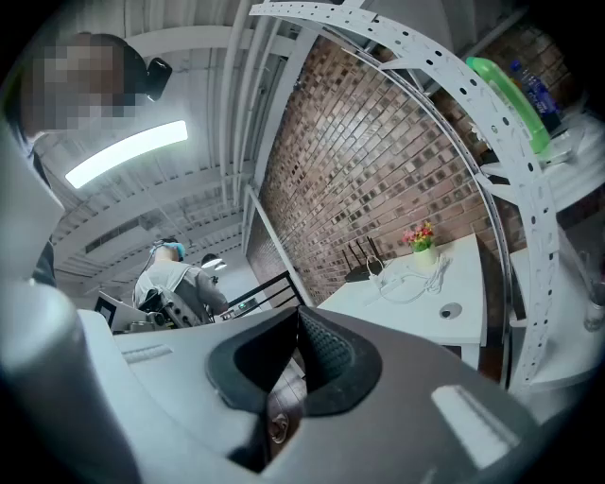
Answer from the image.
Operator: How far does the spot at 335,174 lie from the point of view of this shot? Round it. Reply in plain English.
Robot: The distance between the camera and the spot at 335,174 comes out to 99 centimeters.
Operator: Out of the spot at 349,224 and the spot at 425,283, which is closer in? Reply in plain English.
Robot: In the depth comparison of the spot at 349,224 and the spot at 425,283, the closer one is the spot at 425,283.
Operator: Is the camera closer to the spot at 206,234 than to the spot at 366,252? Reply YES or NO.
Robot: NO
